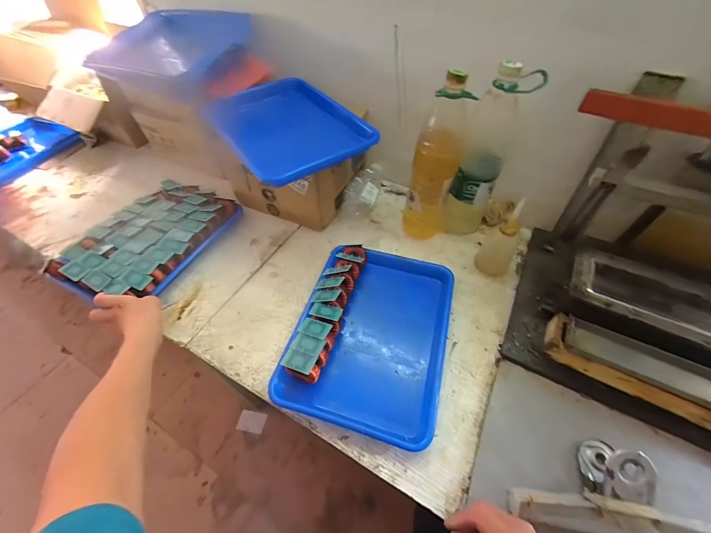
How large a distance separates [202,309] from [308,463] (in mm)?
716

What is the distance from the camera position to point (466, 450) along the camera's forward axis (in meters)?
0.432

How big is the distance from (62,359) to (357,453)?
1.515m

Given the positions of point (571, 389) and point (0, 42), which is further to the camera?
point (0, 42)

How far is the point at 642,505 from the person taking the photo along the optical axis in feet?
1.152

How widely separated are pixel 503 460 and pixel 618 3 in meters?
0.701

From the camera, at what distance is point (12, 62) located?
1100 mm

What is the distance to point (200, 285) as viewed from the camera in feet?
2.006

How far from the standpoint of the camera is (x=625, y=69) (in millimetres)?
461

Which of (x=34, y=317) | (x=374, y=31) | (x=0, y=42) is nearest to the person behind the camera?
(x=374, y=31)

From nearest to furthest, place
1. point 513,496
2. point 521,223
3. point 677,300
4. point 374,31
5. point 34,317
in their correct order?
point 513,496 → point 677,300 → point 374,31 → point 521,223 → point 34,317

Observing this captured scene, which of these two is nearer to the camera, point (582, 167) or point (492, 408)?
point (492, 408)

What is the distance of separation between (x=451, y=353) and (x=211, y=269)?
499mm

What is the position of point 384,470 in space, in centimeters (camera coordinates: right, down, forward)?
(3.9, 27.9, 41.4)

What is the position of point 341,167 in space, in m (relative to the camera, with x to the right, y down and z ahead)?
(-0.031, -0.221, 0.676)

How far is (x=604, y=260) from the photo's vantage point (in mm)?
520

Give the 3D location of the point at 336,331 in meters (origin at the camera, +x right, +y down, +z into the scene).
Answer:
(-0.032, 0.109, 0.508)

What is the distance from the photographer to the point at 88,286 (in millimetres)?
555

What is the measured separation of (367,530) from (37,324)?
1.691 m

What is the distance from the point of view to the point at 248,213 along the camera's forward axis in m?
0.719

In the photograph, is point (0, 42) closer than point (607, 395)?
No

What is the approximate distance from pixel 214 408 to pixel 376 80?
1.191 metres

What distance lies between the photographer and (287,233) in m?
0.701
